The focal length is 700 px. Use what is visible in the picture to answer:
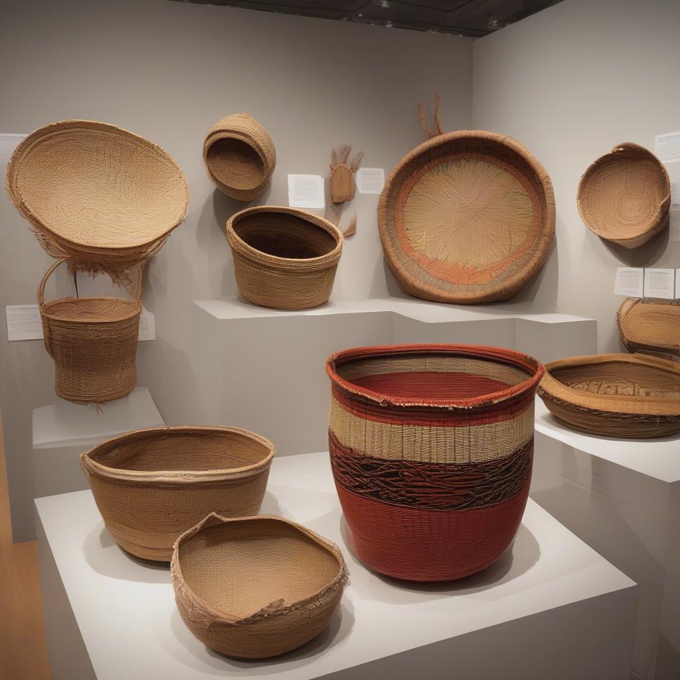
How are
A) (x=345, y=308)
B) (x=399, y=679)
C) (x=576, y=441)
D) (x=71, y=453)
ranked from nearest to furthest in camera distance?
(x=399, y=679)
(x=576, y=441)
(x=71, y=453)
(x=345, y=308)

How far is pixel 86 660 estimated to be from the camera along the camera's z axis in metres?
1.15

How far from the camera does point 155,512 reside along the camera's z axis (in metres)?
1.33

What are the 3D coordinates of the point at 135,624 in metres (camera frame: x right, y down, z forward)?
(-0.35, 0.49, 1.21)

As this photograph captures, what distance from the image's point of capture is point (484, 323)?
254 cm

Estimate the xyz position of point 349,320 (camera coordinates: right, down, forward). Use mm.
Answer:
(34, -69, 2473)

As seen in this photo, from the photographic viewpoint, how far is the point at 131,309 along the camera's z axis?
2635 millimetres

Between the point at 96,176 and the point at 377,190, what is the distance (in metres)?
1.24

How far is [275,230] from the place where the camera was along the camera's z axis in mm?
2863

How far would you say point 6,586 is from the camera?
2.33m

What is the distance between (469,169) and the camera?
301cm

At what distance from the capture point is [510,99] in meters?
3.08

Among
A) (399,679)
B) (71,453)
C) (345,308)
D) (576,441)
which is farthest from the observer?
(345,308)

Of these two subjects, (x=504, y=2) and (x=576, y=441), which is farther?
(x=504, y=2)

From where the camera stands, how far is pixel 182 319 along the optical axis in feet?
9.52

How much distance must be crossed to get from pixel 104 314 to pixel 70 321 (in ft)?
1.19

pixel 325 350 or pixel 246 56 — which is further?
pixel 246 56

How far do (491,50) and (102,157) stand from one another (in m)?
1.79

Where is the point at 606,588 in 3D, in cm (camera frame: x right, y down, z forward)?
(47, 44, 125)

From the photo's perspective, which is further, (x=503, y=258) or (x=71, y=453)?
(x=503, y=258)

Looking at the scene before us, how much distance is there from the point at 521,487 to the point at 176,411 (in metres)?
1.95

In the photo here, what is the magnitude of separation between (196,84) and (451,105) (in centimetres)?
120

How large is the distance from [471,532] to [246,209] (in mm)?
1794
